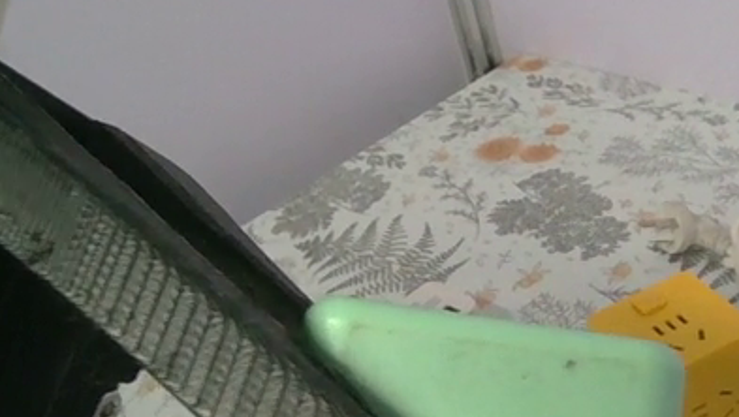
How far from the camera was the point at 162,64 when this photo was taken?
2.324ft

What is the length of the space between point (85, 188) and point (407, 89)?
30.89 inches

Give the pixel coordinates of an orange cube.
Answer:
(691,350)

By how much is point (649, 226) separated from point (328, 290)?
0.24m

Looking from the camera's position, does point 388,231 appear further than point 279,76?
No

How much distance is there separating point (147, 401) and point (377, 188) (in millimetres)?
258

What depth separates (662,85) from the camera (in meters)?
0.71

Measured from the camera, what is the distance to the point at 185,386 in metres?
0.07

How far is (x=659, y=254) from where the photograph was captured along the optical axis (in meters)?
0.52

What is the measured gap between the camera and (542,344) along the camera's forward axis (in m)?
0.08

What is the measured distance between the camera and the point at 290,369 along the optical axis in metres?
0.07

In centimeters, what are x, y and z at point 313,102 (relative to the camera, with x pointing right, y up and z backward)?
(-4.9, 9.8, -79.4)

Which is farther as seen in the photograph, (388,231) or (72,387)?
(388,231)

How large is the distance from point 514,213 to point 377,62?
0.27 m

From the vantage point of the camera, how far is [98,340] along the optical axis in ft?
0.41

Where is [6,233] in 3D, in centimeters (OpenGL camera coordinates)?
(-3.2, -0.3, -7.9)

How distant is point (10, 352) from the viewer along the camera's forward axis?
12.4cm
